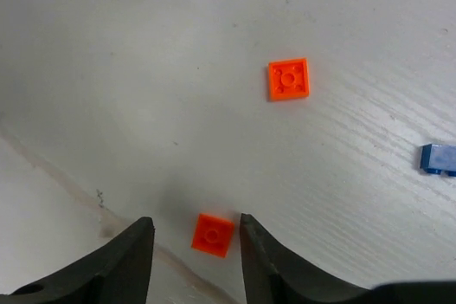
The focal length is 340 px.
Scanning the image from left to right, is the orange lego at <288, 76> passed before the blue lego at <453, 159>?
yes
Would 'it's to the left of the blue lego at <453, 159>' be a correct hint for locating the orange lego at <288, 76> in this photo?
yes
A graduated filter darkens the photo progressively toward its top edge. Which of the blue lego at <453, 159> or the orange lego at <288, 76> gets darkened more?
the orange lego
